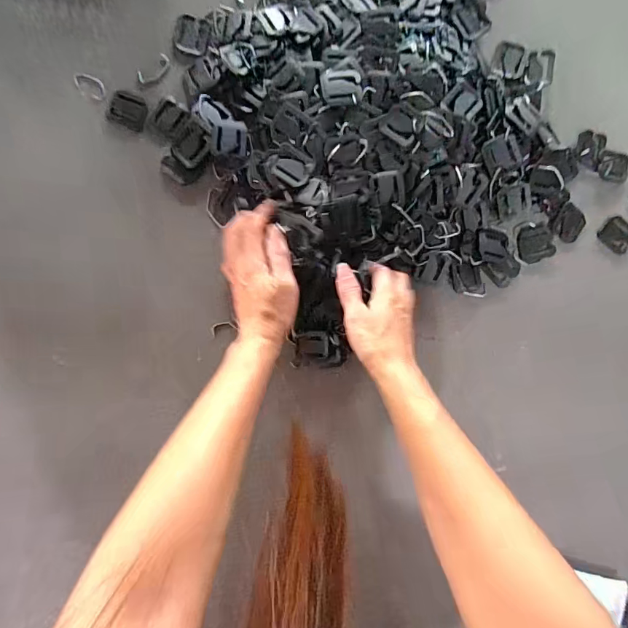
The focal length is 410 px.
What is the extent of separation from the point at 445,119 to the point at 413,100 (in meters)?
0.036

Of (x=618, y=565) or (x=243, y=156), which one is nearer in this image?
(x=243, y=156)

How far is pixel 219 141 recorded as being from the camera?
0.420 m

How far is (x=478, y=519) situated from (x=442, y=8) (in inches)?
19.38

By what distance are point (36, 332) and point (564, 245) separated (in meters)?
0.576

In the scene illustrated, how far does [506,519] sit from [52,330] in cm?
43.8

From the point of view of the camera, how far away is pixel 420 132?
40.2cm

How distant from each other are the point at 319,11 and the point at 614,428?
0.551 metres

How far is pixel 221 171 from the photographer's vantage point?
0.427 metres

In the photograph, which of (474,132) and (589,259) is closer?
(474,132)

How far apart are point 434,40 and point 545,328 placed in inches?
13.00

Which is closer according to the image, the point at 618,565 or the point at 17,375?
the point at 17,375

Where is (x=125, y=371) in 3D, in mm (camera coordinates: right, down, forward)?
(-205, 62, 446)

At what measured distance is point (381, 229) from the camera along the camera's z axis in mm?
416

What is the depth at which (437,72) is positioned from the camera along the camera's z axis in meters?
0.409

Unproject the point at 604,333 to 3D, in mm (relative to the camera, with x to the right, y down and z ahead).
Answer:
(329, 22, 466)

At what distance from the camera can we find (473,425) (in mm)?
455

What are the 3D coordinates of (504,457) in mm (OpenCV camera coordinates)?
(208, 157, 449)

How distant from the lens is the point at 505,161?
16.48 inches

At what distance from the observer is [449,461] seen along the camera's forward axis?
0.287 metres

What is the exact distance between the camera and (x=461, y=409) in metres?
0.458
